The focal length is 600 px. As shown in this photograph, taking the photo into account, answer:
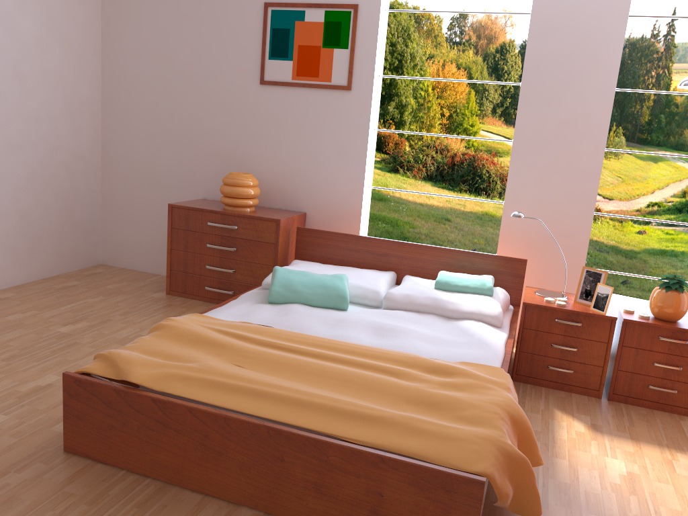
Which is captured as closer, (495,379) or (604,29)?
(495,379)

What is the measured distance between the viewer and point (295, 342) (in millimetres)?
2400

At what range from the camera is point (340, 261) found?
376 cm

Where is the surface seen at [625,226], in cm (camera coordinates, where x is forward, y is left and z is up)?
(523, -247, 28)

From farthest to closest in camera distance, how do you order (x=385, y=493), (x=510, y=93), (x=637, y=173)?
(x=510, y=93) > (x=637, y=173) > (x=385, y=493)

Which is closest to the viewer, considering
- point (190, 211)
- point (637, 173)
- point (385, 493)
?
point (385, 493)

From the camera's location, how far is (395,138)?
578 cm

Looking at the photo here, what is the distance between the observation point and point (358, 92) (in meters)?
3.79

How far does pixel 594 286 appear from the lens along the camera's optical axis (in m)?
2.99

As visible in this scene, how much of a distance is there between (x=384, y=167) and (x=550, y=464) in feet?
13.0

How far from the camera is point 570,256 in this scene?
3544mm

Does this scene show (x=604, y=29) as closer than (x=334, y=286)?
No

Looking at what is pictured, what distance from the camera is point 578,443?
2.48m

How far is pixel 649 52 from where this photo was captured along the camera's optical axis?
4.96 meters

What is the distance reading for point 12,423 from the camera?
2.25 meters

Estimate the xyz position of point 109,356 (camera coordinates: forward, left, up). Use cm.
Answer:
(212, 84, -35)

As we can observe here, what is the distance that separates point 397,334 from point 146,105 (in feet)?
8.99

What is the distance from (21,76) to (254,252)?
1.83 m

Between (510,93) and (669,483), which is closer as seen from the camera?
(669,483)

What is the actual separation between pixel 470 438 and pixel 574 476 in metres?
0.73

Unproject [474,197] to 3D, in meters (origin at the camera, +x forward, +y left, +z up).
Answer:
(5.72, -1.25, 0.58)

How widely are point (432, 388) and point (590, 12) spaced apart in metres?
2.43

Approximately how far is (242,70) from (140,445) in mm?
2784
